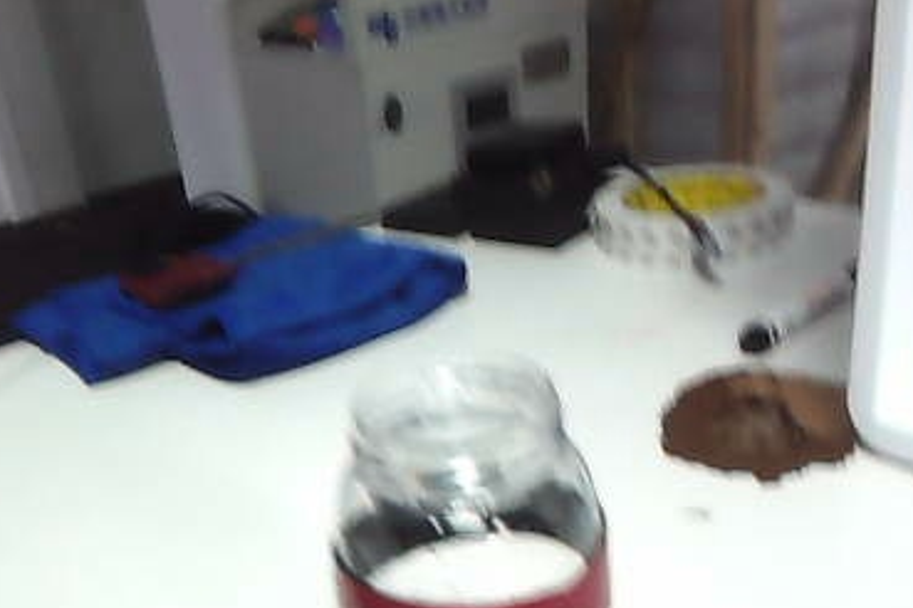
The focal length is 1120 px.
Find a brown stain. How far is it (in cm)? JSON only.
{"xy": [760, 423], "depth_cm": 47.6}
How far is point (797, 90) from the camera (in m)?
2.338
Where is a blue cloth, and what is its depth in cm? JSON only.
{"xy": [315, 300], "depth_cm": 59.5}
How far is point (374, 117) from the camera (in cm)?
189.0
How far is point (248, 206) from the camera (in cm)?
232.1
